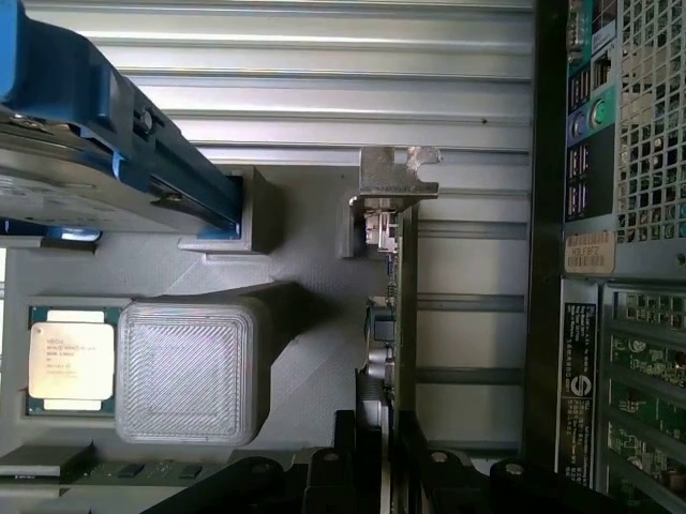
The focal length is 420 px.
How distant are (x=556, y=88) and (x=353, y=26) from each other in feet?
0.36

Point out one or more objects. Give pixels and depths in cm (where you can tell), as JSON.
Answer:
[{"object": "gpu", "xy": [393, 284]}, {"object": "processor chip", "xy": [70, 360], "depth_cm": 20.4}, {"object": "ribbed grey block", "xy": [194, 368], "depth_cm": 7.9}, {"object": "grey holder", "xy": [304, 269], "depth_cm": 21.9}]

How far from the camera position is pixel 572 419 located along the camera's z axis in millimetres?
203

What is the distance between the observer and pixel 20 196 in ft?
0.42

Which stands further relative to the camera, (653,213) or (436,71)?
(436,71)

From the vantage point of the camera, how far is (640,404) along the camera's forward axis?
17.7 centimetres

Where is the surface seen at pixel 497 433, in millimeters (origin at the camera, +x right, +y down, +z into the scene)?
(82, 91, 221)

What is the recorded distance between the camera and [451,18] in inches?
8.97

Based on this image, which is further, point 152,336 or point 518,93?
point 518,93

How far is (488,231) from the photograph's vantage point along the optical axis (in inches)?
8.85

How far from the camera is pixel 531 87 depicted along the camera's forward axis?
0.23 meters

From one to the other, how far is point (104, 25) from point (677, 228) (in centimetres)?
28.5

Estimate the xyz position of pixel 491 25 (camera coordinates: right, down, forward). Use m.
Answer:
(0.081, -0.129, 0.227)

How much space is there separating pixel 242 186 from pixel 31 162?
3.75 inches

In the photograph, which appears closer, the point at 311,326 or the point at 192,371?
the point at 192,371

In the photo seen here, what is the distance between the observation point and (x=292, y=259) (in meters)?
0.22

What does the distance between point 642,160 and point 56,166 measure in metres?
0.18

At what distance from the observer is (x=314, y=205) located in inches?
8.68
